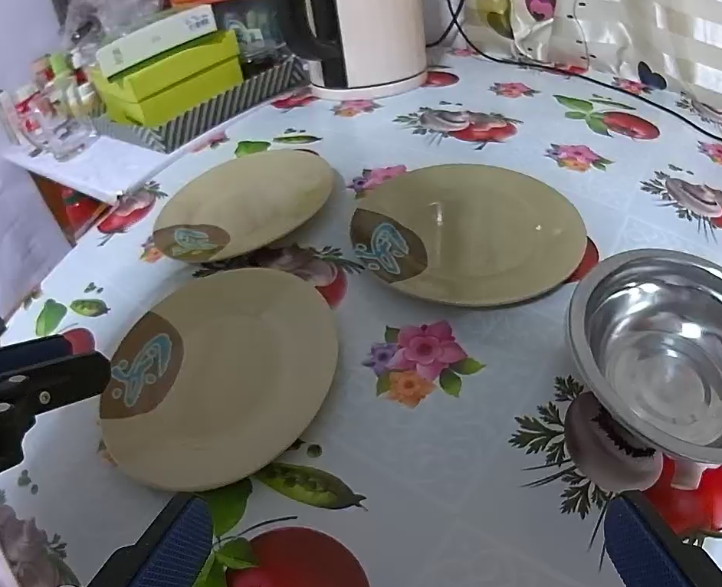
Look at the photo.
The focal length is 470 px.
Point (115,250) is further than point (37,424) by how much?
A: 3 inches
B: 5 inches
B
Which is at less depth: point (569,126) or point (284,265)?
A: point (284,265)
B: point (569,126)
A
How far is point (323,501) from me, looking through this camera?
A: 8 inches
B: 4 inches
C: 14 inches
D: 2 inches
A
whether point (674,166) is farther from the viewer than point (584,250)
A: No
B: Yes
B
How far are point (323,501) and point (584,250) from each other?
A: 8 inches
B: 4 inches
A
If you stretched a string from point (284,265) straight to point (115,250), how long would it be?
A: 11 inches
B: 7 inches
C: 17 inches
B
